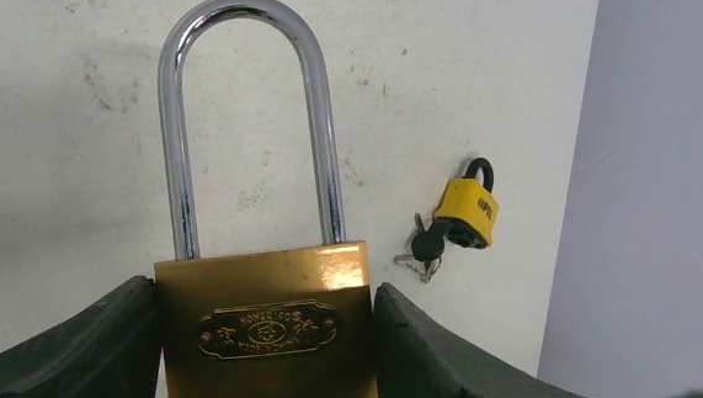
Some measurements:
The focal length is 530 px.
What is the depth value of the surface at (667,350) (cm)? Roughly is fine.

59

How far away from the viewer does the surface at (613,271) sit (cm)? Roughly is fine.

62

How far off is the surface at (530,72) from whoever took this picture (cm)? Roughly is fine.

48

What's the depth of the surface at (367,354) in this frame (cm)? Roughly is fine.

14

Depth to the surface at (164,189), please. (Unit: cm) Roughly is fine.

23

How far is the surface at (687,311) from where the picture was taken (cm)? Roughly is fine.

58

